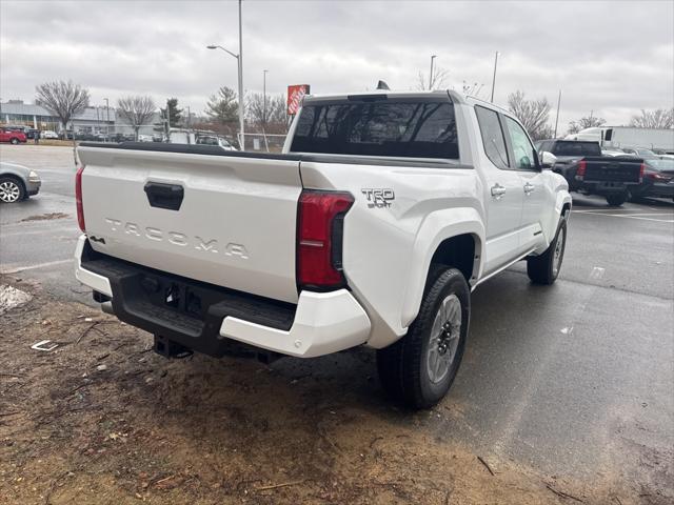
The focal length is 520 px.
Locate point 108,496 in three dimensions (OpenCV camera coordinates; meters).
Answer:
(-1.05, 1.13, 2.43)

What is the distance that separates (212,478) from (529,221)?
375 cm

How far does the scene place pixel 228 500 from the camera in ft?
7.98

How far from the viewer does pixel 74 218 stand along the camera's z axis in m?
9.97

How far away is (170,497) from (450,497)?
4.36 ft

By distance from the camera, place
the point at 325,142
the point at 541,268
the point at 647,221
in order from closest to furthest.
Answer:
the point at 325,142 → the point at 541,268 → the point at 647,221

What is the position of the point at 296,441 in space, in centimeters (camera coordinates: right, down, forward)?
(-23, 105, 292)

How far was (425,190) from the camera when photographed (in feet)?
9.41

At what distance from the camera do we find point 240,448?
282 cm

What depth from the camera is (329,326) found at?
2332mm

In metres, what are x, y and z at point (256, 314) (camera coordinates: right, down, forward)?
(-0.39, 0.30, 2.51)

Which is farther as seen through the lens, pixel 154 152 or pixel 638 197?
pixel 638 197

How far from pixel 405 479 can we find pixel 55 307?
374cm

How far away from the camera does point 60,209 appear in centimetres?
1107

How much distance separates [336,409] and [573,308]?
349cm

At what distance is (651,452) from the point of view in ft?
9.91

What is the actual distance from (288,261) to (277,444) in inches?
45.0

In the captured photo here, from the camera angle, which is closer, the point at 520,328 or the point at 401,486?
the point at 401,486

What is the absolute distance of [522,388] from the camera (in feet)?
12.2

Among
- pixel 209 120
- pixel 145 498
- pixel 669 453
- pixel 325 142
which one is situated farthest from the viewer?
pixel 209 120

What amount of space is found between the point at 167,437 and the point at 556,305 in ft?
14.4

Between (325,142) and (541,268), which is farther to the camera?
(541,268)

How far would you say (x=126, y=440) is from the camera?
2.86 m
